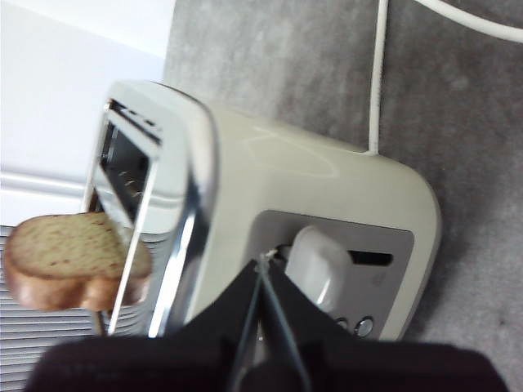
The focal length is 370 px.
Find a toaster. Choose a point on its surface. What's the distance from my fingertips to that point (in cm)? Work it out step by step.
Where the fingertips would meet: pixel (267, 265), depth ≈ 13.4 cm
Toaster: pixel (216, 185), depth ≈ 14.6 cm
Ahead = object depth - fingertip depth = 14.6 - 13.4 = 1.2 cm
Right of the fingertips ≈ -2.0 cm
Down from the fingertips ≈ -3.0 cm
Straight-line distance = √(ahead² + right² + down²) = √(1.2² + (-2.0)² + (-3.0)²) = 3.8 cm
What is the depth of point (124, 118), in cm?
25.6
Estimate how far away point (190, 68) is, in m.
0.71
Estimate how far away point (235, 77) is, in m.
0.55
